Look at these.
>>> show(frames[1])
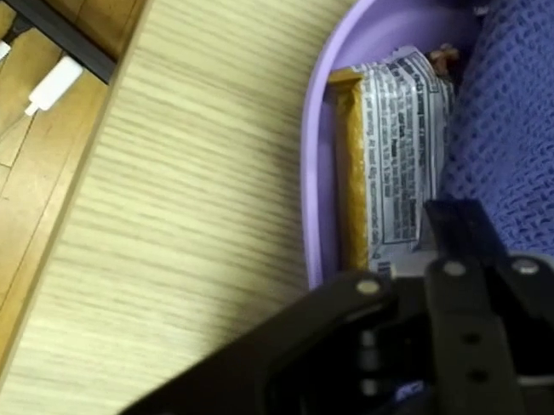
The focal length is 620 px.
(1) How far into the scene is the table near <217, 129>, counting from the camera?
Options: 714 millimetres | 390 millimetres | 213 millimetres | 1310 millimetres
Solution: 213 millimetres
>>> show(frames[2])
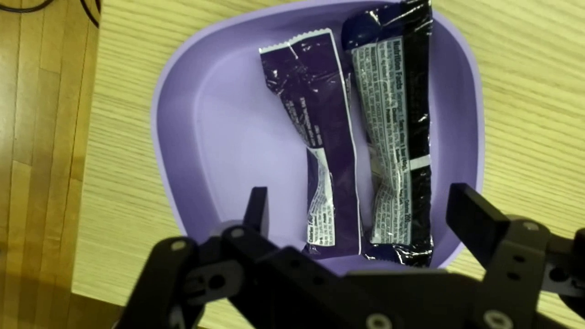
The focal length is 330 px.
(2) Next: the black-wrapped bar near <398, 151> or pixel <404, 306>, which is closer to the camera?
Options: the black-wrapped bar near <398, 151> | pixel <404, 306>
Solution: pixel <404, 306>
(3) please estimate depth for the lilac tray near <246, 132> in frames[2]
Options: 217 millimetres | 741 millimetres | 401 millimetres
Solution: 217 millimetres
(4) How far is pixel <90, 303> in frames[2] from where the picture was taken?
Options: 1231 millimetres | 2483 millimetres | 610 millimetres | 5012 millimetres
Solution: 1231 millimetres
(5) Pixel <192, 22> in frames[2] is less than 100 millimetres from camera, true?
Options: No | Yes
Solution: No
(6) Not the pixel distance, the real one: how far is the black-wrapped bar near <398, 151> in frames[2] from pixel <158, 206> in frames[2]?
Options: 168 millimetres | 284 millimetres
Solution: 168 millimetres
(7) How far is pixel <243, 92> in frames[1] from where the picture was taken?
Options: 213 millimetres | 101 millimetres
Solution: 213 millimetres
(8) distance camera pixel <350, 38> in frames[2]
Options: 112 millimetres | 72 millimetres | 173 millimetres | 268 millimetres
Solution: 173 millimetres
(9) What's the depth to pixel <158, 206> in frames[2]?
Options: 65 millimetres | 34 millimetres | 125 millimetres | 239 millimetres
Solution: 239 millimetres
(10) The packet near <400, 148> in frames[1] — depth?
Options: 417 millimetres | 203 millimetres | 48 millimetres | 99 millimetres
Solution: 203 millimetres
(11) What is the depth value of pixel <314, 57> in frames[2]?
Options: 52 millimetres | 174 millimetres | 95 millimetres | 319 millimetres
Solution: 174 millimetres
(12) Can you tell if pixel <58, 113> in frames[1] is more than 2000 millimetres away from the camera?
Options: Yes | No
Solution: No
